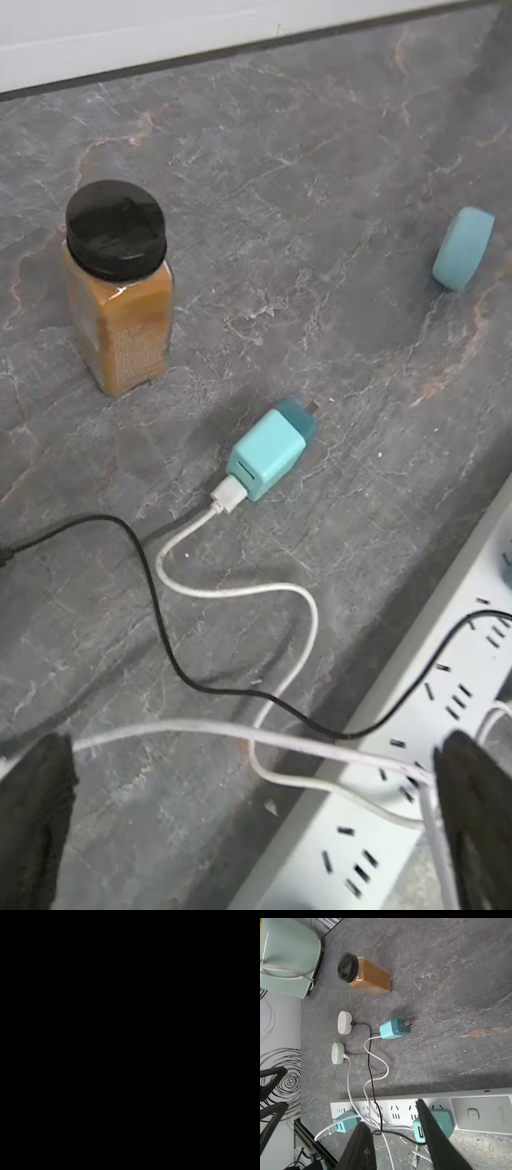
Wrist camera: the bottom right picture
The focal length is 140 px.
- whats the distance gripper tips -> the strip at 485,1114
Give it in mm.
- About 151mm
